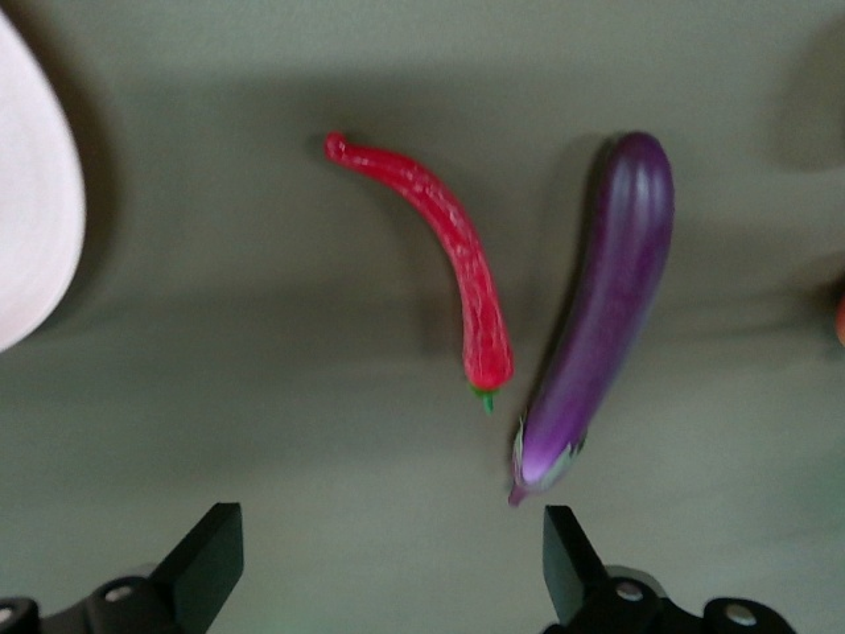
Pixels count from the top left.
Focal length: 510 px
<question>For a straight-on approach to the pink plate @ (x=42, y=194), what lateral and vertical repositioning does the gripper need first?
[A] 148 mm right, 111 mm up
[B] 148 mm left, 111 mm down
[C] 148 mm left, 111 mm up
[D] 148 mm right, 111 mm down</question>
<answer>C</answer>
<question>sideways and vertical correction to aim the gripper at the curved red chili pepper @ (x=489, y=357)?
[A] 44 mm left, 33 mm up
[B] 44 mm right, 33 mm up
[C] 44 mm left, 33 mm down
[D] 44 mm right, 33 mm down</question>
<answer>B</answer>
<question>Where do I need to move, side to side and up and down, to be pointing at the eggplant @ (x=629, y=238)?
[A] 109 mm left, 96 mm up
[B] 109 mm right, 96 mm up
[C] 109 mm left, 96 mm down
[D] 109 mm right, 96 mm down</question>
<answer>B</answer>
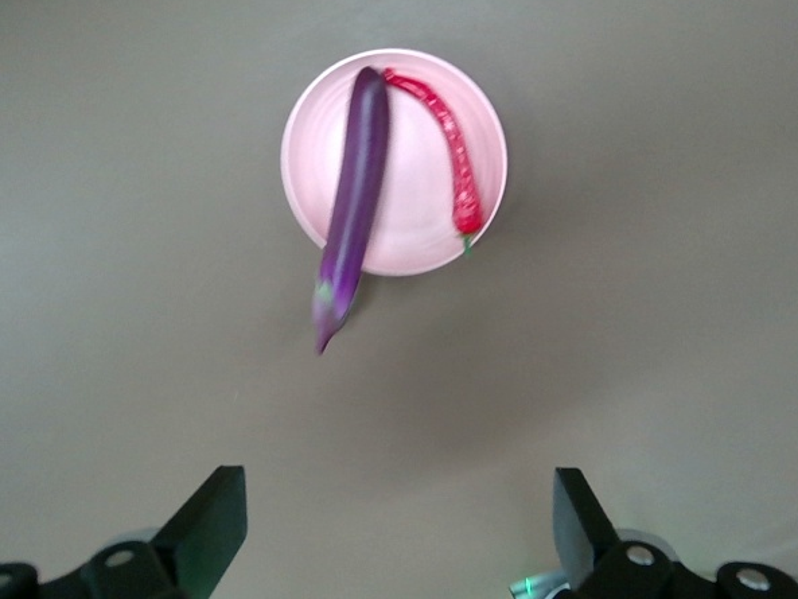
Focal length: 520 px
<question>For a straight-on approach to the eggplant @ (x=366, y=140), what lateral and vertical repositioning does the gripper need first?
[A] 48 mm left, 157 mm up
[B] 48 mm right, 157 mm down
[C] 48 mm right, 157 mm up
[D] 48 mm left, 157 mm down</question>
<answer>A</answer>
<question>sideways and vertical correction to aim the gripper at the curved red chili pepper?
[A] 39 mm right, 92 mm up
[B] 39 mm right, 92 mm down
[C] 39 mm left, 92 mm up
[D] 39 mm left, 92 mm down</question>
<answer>A</answer>
